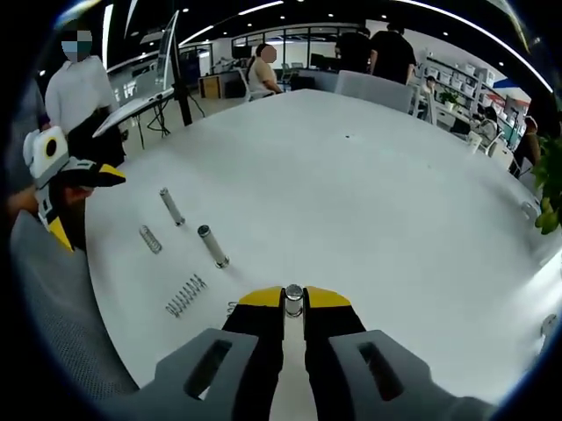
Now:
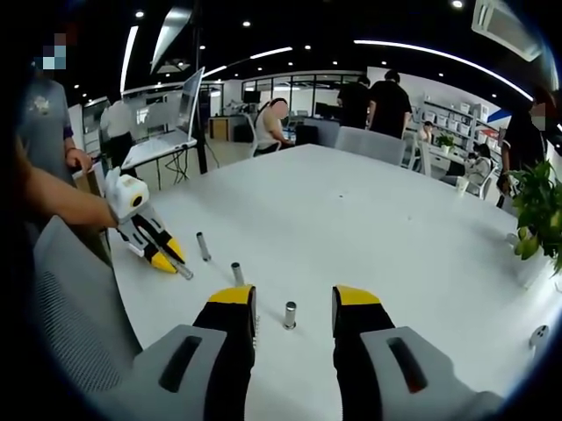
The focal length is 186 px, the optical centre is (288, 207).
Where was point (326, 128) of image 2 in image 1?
[323, 79]
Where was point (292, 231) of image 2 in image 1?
[289, 177]
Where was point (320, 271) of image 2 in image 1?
[329, 231]
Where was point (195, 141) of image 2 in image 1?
[172, 90]
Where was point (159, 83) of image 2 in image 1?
[143, 54]
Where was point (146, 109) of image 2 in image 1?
[133, 81]
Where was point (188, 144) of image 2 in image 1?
[163, 93]
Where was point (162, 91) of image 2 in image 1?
[147, 61]
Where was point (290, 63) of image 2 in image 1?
[282, 17]
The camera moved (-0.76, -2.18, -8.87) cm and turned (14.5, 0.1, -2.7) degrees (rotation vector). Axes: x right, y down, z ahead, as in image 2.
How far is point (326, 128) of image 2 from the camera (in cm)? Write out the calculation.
In image 1: (323, 79)
Lens distortion: too large to triangulate
Depth ≈ 445.3 cm
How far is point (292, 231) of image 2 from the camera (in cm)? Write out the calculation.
In image 1: (289, 177)
Lens distortion: small
Without the rotation = (289, 177) rotated by (-14.5, -0.1, 2.7) degrees = (289, 224)
Disparity in y = 224 − 231 = -7 px, too small to triangulate
Depth ≈ 39.4 cm
